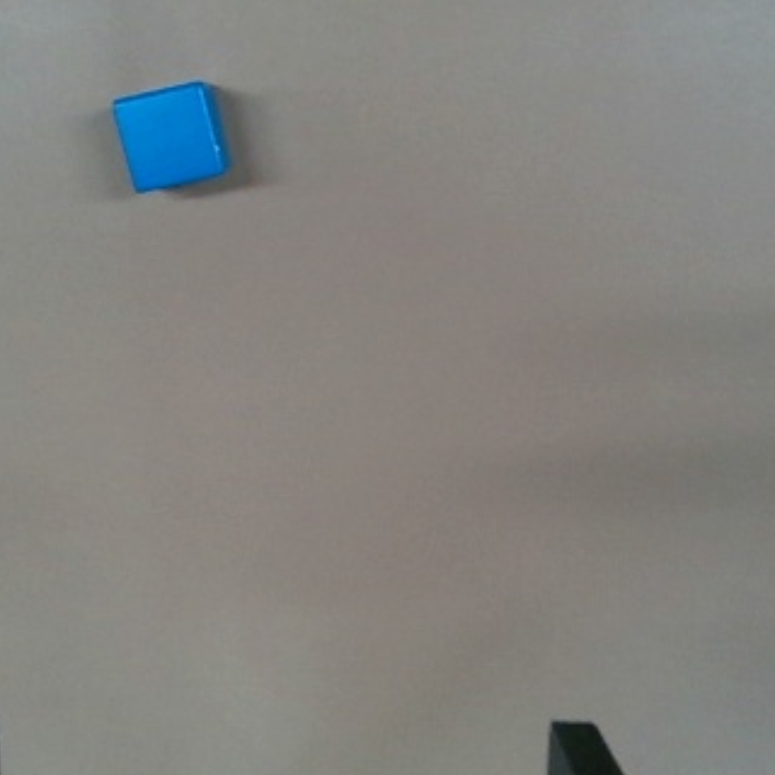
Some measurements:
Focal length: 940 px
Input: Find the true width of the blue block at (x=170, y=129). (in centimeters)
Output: 5.3
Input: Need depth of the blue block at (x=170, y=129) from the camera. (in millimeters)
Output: 494
